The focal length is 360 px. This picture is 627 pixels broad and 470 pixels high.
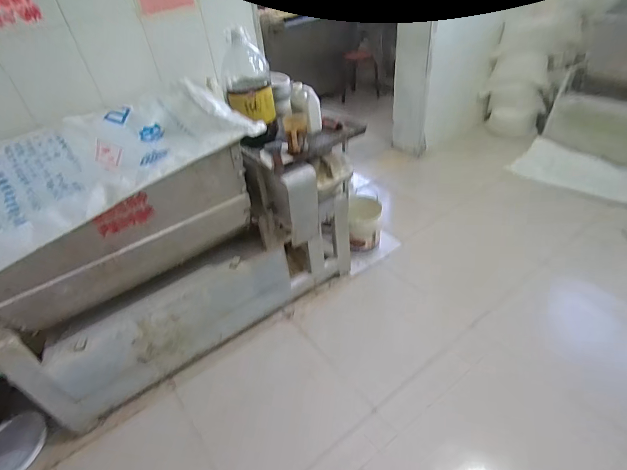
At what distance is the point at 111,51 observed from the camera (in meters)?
1.379

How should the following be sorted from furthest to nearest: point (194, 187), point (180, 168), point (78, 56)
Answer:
point (78, 56), point (194, 187), point (180, 168)

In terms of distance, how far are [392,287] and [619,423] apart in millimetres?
974

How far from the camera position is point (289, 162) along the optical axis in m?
1.277

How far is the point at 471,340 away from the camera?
1672 millimetres

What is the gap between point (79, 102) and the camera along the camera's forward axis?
1.354 metres

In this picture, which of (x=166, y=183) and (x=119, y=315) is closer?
(x=166, y=183)

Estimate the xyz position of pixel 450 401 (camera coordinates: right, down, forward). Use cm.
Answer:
(56.4, 69.3, 153.1)

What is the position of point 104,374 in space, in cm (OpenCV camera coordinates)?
(-78.4, 52.2, 129.2)

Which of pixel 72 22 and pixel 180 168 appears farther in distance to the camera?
pixel 72 22

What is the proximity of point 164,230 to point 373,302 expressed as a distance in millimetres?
1097

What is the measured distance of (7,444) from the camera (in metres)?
1.359

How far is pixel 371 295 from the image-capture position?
1.872 metres

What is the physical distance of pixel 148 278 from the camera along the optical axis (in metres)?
1.300

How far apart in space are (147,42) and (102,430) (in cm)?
160.2

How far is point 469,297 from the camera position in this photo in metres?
1.753

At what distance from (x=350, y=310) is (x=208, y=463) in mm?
899

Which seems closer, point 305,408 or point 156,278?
point 156,278

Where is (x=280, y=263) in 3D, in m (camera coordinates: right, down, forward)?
(-0.154, 0.130, 1.645)

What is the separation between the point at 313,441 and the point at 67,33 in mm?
1808

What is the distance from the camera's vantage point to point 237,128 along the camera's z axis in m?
1.145

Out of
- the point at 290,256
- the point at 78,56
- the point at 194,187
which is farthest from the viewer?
the point at 290,256

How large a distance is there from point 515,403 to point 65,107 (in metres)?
2.153
